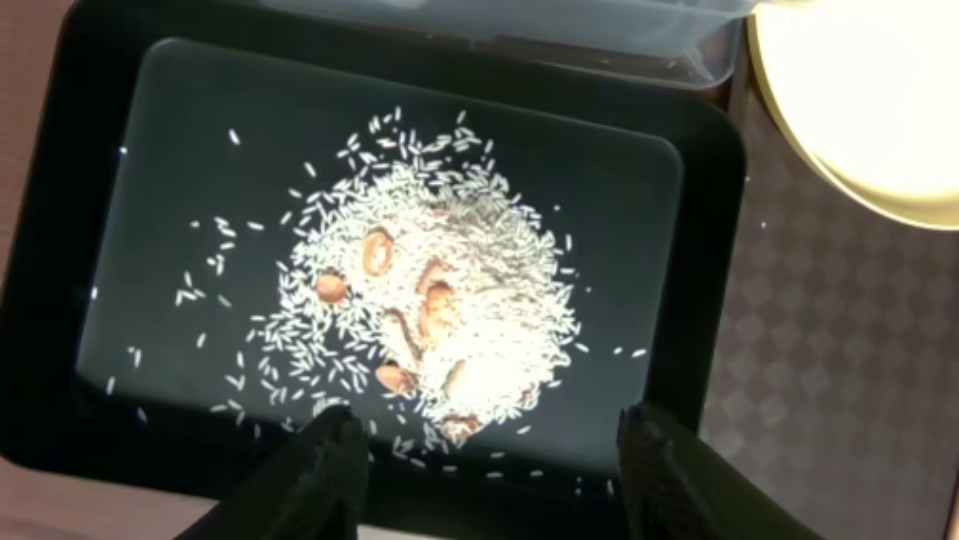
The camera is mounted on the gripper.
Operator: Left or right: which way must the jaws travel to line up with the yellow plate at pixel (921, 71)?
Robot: right
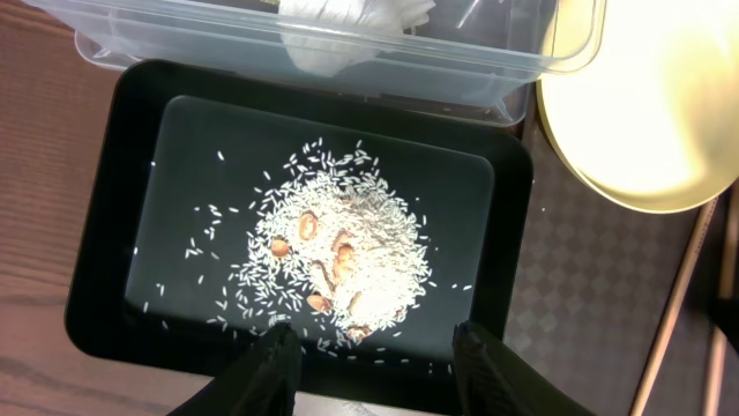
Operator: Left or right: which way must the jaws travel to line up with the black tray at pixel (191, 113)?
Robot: left
